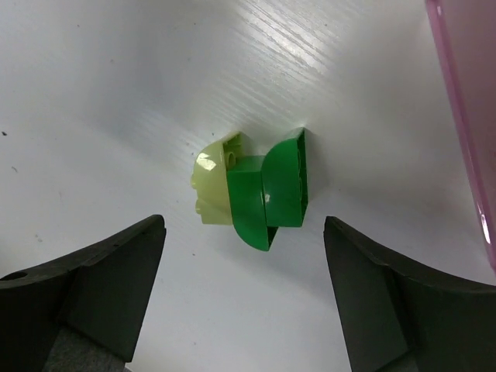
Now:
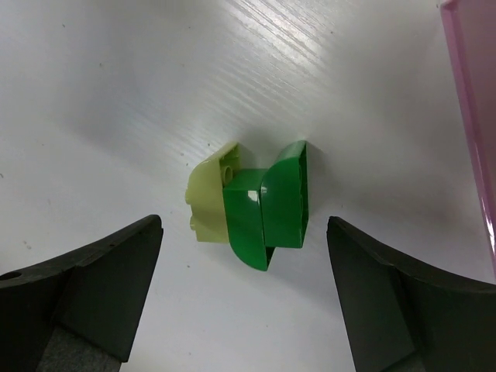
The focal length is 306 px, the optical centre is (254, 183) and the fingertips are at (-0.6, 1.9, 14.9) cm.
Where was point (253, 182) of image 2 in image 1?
[255, 165]
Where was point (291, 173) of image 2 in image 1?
[290, 155]
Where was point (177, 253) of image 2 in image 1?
[182, 242]
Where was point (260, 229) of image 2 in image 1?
[262, 209]
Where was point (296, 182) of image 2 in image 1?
[295, 164]
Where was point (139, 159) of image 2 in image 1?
[149, 150]
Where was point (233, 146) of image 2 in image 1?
[236, 134]
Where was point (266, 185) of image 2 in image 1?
[267, 167]
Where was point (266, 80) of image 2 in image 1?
[267, 72]
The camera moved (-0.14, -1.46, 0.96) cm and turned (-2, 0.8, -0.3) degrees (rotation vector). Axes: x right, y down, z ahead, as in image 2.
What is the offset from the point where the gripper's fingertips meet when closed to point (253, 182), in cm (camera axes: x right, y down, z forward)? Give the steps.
Match in image 1: (255, 165)
Lens distortion: small
With the camera's turn undone = (255, 165) rotated by (2, -0.8, 0.3) degrees = (251, 154)
Shift in y = 154 − 182 = -28 px
Pixels from centre = 154 − 183 = -29 px
Depth = (focal length × move down − pixels from centre × move ahead) ÷ shift = (306 × (-1.46) − (-29) × 0.96) ÷ (-28) = (-446.76 − (-27.84)) ÷ (-28) = -418.92 ÷ (-28) = 15.0 cm
Right of the camera = (x − centre x) × depth ÷ focal length = (253 − 254) × 15.0 ÷ 306 = 0.0 cm
Down from the camera = (y − centre y) × depth ÷ focal length = (182 − 183) × 15.0 ÷ 306 = 0.0 cm
Offset = (right, down, depth) − fingertips = (0.0, 0.0, 15.0) − (-0.6, 1.9, 14.9) = (0.6, -1.9, 0.1) cm
Between the fingers? no
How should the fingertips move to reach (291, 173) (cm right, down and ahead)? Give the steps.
Match in image 1: (290, 155)
Lens distortion: small
With the camera's turn undone = (290, 155) rotated by (2, -0.8, 0.3) degrees = (286, 144)
Shift in y = 144 − 173 = -29 px
Pixels from centre = 144 − 183 = -39 px
Depth = (focal length × move down − pixels from centre × move ahead) ÷ shift = (306 × (-1.46) − (-39) × 0.96) ÷ (-29) = (-446.76 − (-37.44)) ÷ (-29) = -409.32 ÷ (-29) = 14.1 cm
Right of the camera = (x − centre x) × depth ÷ focal length = (291 − 254) × 14.1 ÷ 306 = 1.7 cm
Down from the camera = (y − centre y) × depth ÷ focal length = (173 − 183) × 14.1 ÷ 306 = -0.5 cm
Offset = (right, down, depth) − fingertips = (1.7, -0.5, 14.1) − (-0.6, 1.9, 14.9) = (2.3, -2.4, -0.8) cm
Between the fingers? no
